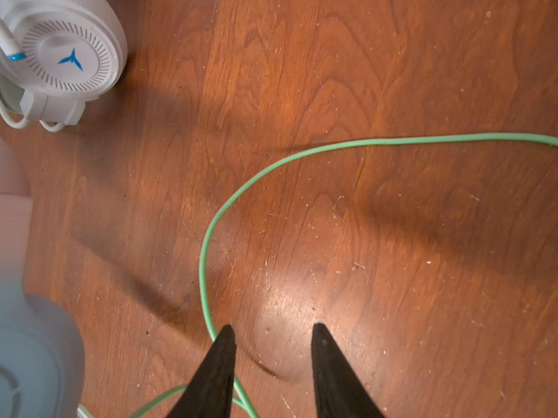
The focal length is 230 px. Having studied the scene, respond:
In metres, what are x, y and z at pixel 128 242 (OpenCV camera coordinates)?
(-0.162, 0.033, 0.250)

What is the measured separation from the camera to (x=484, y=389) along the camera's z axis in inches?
5.56

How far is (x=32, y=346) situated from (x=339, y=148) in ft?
0.60

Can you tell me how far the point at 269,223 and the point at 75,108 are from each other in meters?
0.23

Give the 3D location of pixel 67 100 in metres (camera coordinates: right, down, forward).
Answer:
(-0.206, -0.099, 0.221)

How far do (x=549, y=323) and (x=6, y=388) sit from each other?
0.25 m

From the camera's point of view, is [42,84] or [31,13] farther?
[42,84]

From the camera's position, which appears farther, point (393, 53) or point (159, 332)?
point (159, 332)

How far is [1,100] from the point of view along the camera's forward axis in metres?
0.25

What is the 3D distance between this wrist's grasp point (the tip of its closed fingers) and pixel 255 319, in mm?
109

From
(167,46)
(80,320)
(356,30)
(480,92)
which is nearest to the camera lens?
(480,92)

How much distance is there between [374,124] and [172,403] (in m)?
0.30

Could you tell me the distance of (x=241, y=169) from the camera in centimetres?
19.4

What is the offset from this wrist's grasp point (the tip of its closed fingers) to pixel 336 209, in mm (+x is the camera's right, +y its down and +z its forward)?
(43, -48, 71)

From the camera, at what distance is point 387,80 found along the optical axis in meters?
0.15

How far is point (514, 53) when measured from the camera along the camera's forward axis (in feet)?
0.42

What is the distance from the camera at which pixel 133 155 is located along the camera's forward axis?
0.24 meters

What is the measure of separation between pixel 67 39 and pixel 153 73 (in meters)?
0.06

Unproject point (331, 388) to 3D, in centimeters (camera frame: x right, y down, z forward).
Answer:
(1.6, 5.1, 7.3)

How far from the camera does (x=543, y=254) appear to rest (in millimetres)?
128

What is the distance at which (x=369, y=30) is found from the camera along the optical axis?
152mm

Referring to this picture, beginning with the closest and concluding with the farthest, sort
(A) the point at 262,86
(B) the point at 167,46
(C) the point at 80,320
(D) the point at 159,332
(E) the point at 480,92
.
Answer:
(E) the point at 480,92 < (A) the point at 262,86 < (B) the point at 167,46 < (D) the point at 159,332 < (C) the point at 80,320

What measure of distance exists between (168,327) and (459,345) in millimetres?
238

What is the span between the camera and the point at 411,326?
153 millimetres

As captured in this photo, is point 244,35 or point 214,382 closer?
point 214,382

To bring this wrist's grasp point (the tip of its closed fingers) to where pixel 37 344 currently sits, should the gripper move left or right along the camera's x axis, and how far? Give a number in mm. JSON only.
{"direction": "left", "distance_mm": 97}

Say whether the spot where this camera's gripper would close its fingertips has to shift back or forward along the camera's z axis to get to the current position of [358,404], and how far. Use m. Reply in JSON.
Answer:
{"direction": "back", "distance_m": 0.035}
